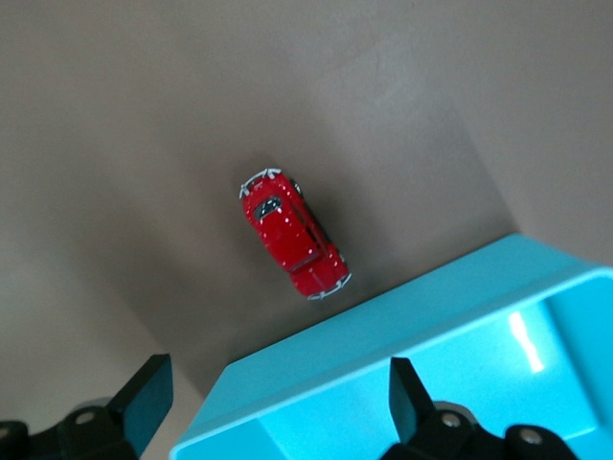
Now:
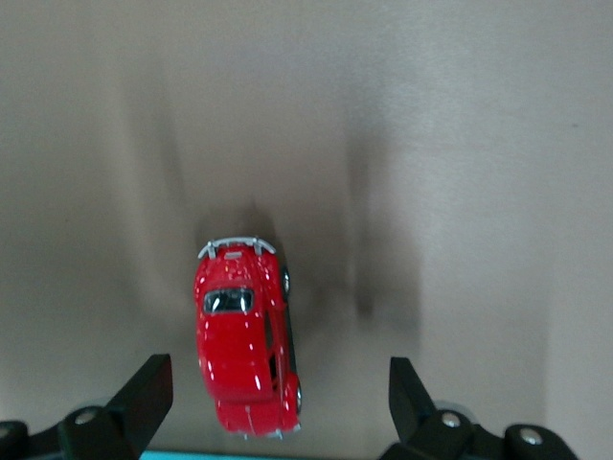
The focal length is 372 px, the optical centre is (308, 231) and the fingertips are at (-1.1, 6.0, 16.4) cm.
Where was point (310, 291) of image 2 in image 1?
[315, 187]
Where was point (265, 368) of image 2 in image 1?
[306, 235]
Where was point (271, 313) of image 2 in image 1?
[296, 205]
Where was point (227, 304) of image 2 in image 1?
[267, 209]
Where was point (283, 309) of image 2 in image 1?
[303, 202]
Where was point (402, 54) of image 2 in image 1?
[294, 18]
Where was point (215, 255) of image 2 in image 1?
[248, 191]
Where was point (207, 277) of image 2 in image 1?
[250, 204]
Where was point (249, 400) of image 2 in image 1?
[308, 262]
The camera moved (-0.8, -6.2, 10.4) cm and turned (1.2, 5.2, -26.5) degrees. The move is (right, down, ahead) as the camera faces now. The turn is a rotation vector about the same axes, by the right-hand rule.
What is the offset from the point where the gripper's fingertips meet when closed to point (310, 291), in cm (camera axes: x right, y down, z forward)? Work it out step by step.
Same point in image 1: (315, 187)
Lens distortion: small
Corrected for the turn = (315, 187) rotated by (-1.2, -5.2, 26.5) degrees = (300, 195)
Parallax in y = 195 - 291 = -96 px
Pixels from centre = 195 - 231 = -36 px
Depth = (focal length · move down - pixels from centre · move ahead) / parallax = (372 · (-6.2) - (-36) · 10.4) / (-96) = (-2306.4 - (-374.4)) / (-96) = -1932 / (-96) = 20.1 cm
Right of the camera = (x - centre x) · depth / focal length = (310 - 308) · 20.1 / 372 = 0.1 cm
Down from the camera = (y - centre y) · depth / focal length = (291 - 231) · 20.1 / 372 = 3.2 cm
Offset = (right, down, depth) - fingertips = (0.1, 3.2, 20.1) - (-1.1, 6.0, 16.4) = (1.2, -2.8, 3.7) cm
Would closing now pinch that exact spot? no
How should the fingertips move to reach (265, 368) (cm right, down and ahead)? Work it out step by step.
Same point in image 1: (306, 235)
Lens distortion: small
Corrected for the turn = (306, 235) rotated by (-1.2, -5.2, 26.5) degrees = (270, 234)
Parallax in y = 234 - 368 = -134 px
Pixels from centre = 234 - 231 = 3 px
Depth = (focal length · move down - pixels from centre · move ahead) / parallax = (372 · (-6.2) - 3 · 10.4) / (-134) = (-2306.4 - 31.2) / (-134) = -2337.6 / (-134) = 17.4 cm
Right of the camera = (x - centre x) · depth / focal length = (265 - 308) · 17.4 / 372 = -2.0 cm
Down from the camera = (y - centre y) · depth / focal length = (368 - 231) · 17.4 / 372 = 6.4 cm
Offset = (right, down, depth) - fingertips = (-2.0, 6.4, 17.4) - (-1.1, 6.0, 16.4) = (-0.9, 0.4, 1.0) cm
Would closing now pinch that exact spot? maybe
